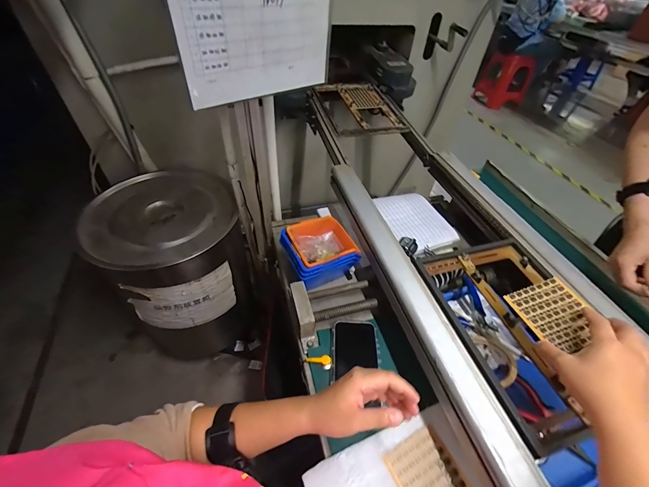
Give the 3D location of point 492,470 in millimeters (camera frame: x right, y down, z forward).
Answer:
(185, 250, 325)

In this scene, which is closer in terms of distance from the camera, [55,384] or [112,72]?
[112,72]

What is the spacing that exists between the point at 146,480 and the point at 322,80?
509 millimetres

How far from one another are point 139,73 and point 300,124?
1.737 ft

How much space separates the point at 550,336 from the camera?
1.248 feet

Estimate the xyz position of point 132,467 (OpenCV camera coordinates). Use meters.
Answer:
(-0.140, 0.163, 0.215)

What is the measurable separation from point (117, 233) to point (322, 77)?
0.678 metres

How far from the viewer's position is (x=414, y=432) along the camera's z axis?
0.431m

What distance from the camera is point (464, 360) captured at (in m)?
0.400

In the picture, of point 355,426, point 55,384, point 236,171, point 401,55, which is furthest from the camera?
point 55,384

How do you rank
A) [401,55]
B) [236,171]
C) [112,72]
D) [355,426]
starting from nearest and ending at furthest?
[355,426], [236,171], [112,72], [401,55]

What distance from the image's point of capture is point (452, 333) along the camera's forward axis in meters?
0.432

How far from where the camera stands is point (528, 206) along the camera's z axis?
29.87 inches

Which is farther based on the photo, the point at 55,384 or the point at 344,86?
the point at 55,384

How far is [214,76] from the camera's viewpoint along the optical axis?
13.86 inches

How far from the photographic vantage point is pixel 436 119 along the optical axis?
1320mm

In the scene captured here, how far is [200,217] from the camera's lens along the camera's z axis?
2.802ft

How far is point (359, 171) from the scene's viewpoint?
54.30 inches

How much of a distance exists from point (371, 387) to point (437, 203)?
0.637 meters

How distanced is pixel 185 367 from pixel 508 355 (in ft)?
3.911

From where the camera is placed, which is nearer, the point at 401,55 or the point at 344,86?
the point at 344,86

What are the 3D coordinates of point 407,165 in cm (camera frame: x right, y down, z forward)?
(41.4, -38.9, 146.4)

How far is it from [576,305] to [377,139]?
1024 millimetres
